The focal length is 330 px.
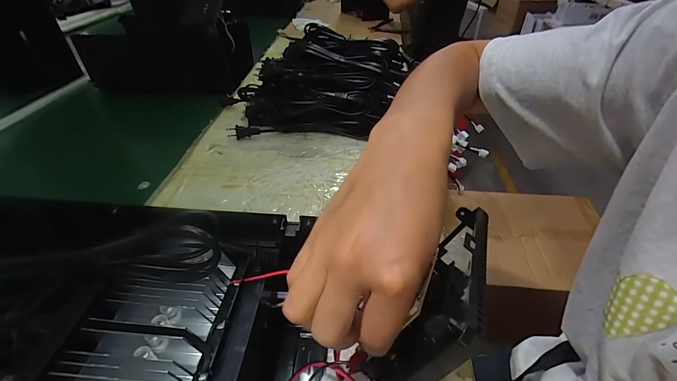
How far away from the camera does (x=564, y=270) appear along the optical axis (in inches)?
28.72

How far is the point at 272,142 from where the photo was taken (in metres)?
0.607

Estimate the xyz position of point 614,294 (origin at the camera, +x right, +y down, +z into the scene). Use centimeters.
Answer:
(19.6, 7.4, 23.6)

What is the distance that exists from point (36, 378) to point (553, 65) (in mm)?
412

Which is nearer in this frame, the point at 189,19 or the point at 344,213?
the point at 344,213

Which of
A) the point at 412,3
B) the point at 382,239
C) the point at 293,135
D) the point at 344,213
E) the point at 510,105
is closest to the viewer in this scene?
the point at 382,239

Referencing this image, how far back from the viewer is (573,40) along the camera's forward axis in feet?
0.861

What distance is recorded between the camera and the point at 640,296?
221 mm

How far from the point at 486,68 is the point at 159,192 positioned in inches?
18.22

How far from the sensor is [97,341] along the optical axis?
0.681 ft

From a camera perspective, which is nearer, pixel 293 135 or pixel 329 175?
pixel 329 175

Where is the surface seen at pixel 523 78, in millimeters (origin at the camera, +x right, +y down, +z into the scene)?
(162, -97, 290)

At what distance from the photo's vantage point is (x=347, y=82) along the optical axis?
1.960 ft

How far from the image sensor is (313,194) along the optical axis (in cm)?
49.2

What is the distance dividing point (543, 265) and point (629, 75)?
0.625m

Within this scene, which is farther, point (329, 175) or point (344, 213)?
point (329, 175)

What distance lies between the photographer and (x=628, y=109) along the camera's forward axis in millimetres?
244

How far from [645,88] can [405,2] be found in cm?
105.3

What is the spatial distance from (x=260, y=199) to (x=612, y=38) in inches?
16.34

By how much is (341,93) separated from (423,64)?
25.5 cm

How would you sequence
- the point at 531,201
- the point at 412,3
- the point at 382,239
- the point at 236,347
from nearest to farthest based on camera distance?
the point at 382,239
the point at 236,347
the point at 531,201
the point at 412,3

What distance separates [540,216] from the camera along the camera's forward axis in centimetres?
87.3

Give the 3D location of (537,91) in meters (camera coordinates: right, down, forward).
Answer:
(0.171, -0.085, 0.286)
